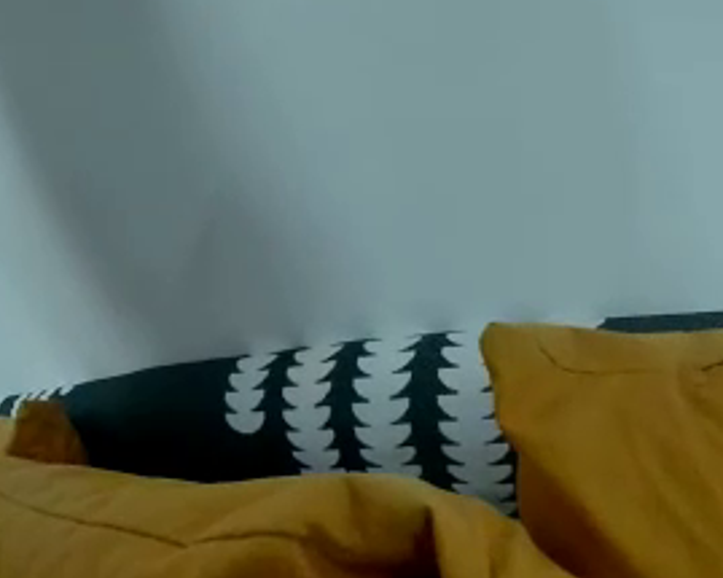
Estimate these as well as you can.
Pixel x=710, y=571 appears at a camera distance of 2.4 in.
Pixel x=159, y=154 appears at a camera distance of 12.1 in.
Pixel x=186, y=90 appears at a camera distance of 10.7 in.
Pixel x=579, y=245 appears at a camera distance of 8.9 in.
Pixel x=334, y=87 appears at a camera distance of 9.4 in.
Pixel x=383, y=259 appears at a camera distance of 11.2 in.
